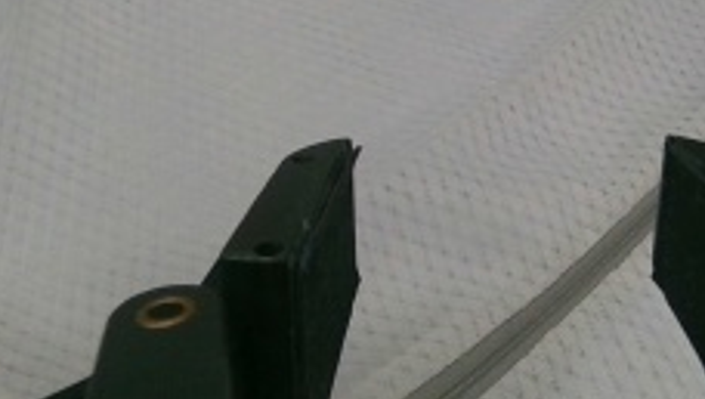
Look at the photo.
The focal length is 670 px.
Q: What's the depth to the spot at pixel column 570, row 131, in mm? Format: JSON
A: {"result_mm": 233}
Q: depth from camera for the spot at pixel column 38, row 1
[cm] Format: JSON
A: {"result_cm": 28.9}
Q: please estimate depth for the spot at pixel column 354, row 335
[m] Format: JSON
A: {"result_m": 0.192}
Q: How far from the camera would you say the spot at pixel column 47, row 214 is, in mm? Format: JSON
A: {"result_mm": 225}
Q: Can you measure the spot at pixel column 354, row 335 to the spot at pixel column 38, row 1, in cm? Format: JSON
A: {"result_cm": 20.1}
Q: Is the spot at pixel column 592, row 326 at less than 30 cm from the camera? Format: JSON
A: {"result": true}
